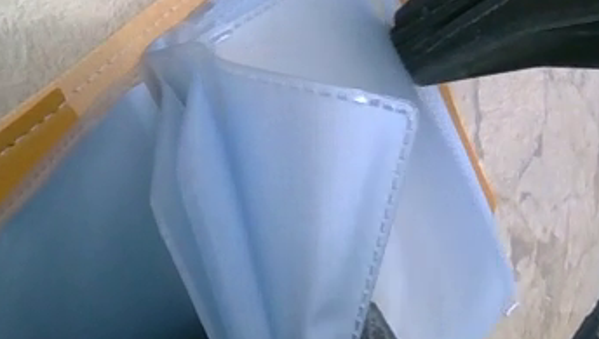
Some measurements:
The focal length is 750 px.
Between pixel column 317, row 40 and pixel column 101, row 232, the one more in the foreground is pixel column 101, row 232.
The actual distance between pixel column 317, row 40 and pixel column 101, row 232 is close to 61 mm.
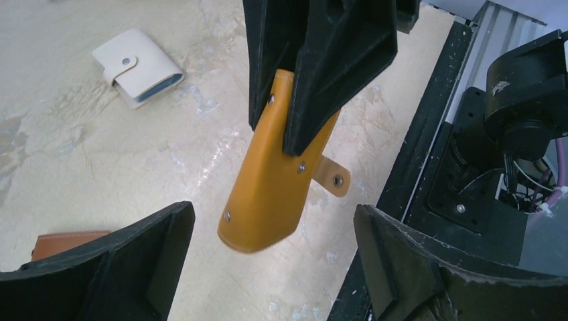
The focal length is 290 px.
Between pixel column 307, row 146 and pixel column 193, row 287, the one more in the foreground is pixel column 307, row 146.
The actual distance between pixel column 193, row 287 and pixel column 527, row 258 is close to 360 mm.
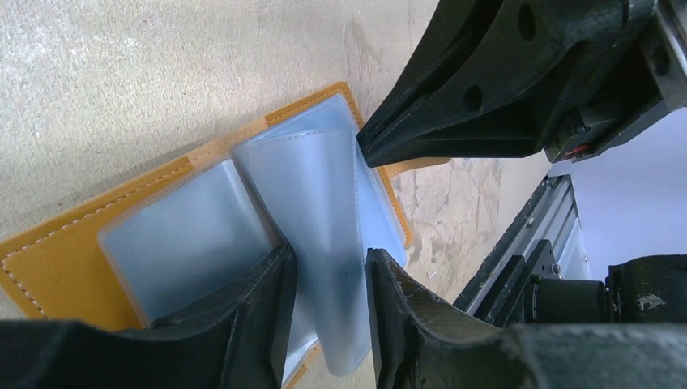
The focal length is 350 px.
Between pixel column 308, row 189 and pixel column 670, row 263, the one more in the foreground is pixel column 308, row 189.
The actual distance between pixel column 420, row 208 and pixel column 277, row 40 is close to 140 mm.
